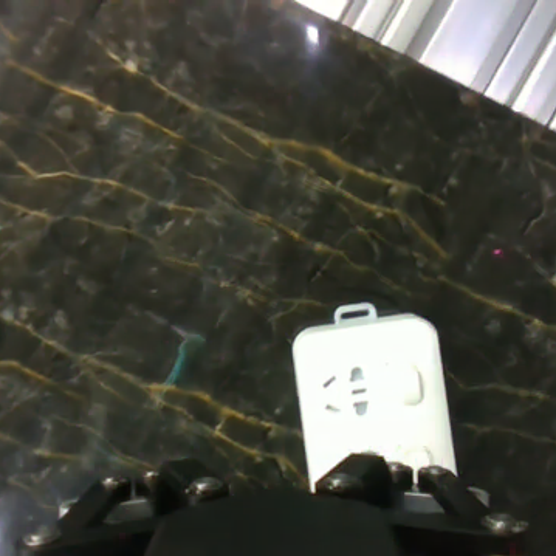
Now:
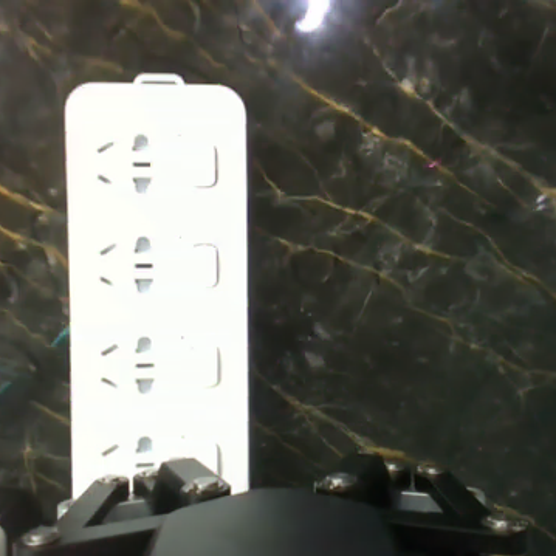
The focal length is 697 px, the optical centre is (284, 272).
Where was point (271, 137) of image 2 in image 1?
[449, 339]
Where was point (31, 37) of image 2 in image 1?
[247, 289]
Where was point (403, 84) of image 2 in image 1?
[554, 279]
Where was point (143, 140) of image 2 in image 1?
[359, 371]
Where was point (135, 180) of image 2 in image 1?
[357, 405]
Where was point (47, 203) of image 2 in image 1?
[275, 421]
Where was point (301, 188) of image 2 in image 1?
[479, 378]
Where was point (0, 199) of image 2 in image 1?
[237, 422]
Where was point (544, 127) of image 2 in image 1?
out of view
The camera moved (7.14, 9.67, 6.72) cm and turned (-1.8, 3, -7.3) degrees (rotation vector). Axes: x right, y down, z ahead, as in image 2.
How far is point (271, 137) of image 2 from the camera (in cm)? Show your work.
Match in image 1: (449, 339)
Lens distortion: small
With the camera's turn undone = (449, 339) rotated by (1.8, -3, 7.3) degrees = (402, 334)
Parallax in y = 334 - 137 = 197 px
Pixels from centre = 334 - 272 = 62 px
Depth = (focal length × move down - pixels from centre × move ahead) / parallax = (697 × 9.67 - 62 × 6.72) / 197 = (6739.99 - 416.64) / 197 = 6323.35 / 197 = 32.1 cm
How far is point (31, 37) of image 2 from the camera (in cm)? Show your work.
Match in image 1: (247, 289)
Lens distortion: small
With the camera's turn undone = (247, 289) rotated by (1.8, -3, 7.3) degrees = (210, 260)
Parallax in y = 260 - 37 = 223 px
Pixels from centre = 260 - 272 = -12 px
Depth = (focal length × move down - pixels from centre × move ahead) / parallax = (697 × 9.67 - (-12) × 6.72) / 223 = (6739.99 - (-80.64)) / 223 = 6820.63 / 223 = 30.6 cm
